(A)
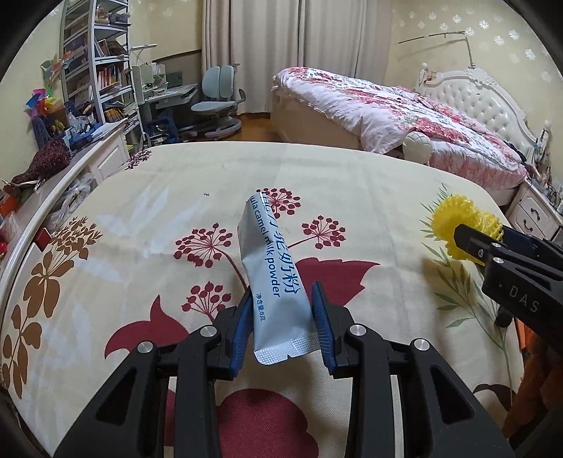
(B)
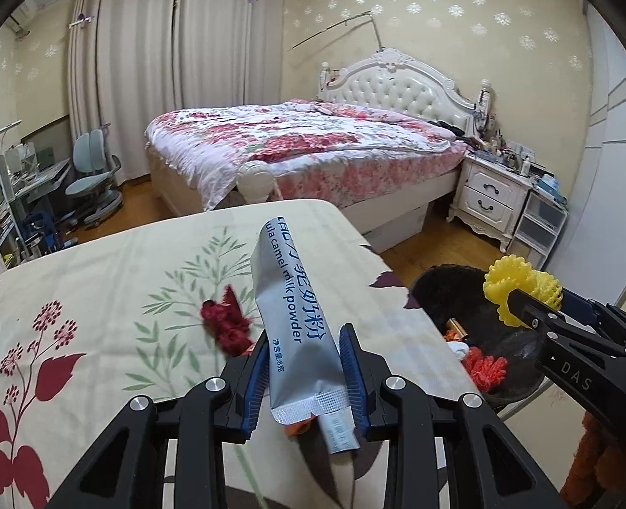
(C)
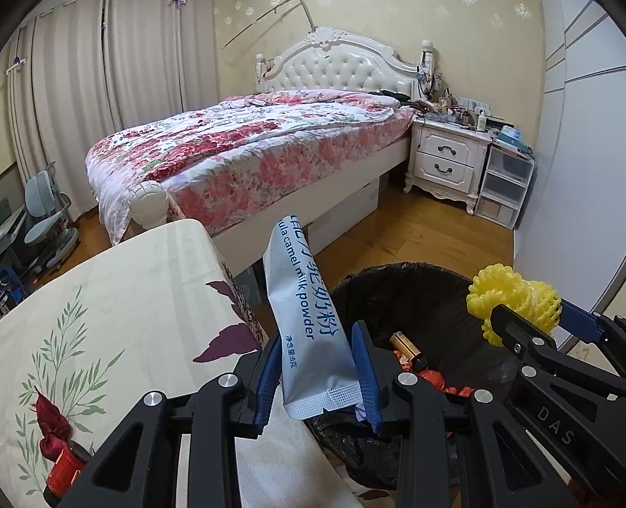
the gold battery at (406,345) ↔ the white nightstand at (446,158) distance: 152 cm
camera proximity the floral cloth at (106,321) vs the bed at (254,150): the floral cloth
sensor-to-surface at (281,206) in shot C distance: 85 cm
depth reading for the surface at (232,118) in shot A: 214 cm
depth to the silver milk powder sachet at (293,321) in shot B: 10 cm
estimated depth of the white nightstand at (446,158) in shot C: 143 cm
